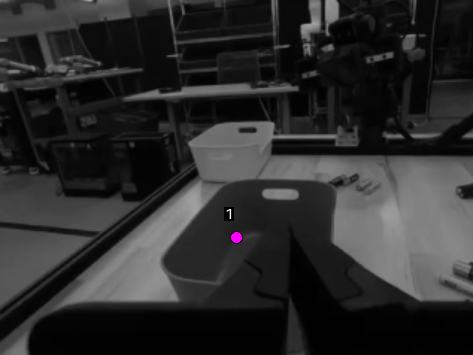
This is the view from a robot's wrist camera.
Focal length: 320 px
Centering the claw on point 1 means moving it 1.5 in to the left and 6.3 in down.
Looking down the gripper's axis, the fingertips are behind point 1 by 11.0 in.
